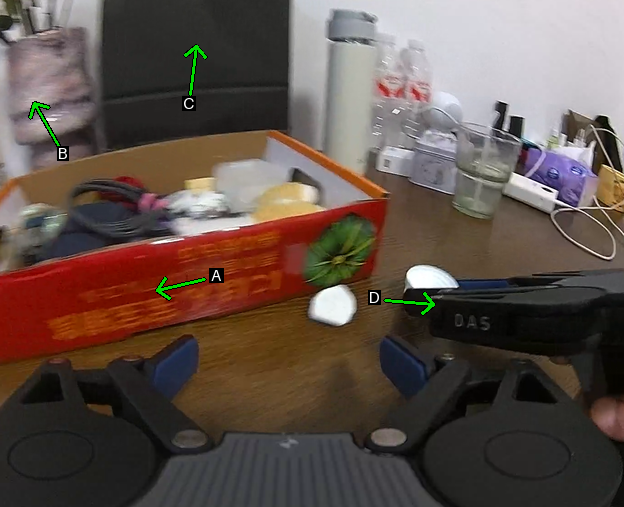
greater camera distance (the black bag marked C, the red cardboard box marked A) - the black bag
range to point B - 283 mm
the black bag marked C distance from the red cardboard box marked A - 329 mm
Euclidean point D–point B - 465 mm
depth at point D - 163 mm
